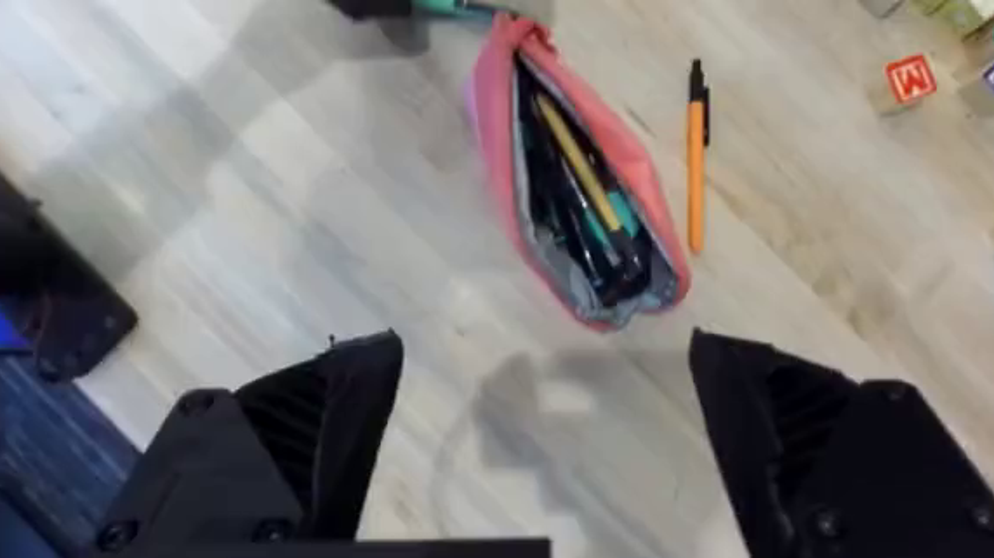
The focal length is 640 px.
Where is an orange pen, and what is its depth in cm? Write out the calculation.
Position in the image: (695, 148)
Edge pixels: (697, 58), (697, 252)
Size in the image = 252 - 58 = 194 px
True size ≈ 14.6 cm
Distance = focal length × true size / size in the image = 640 × 14.6 / 194 = 48.2 cm
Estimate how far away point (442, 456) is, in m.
0.479
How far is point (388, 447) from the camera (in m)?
0.480
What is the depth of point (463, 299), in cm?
48.2
